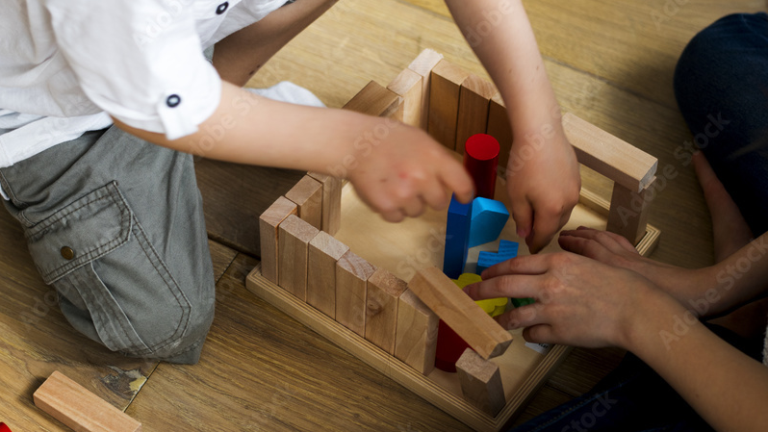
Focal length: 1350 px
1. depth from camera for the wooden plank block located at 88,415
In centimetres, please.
92.0
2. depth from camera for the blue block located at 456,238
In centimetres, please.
94.1
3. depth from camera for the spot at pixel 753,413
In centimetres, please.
79.5
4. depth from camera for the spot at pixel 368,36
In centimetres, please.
116.4
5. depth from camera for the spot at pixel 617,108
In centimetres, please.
110.8
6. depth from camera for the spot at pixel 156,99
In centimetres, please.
76.4
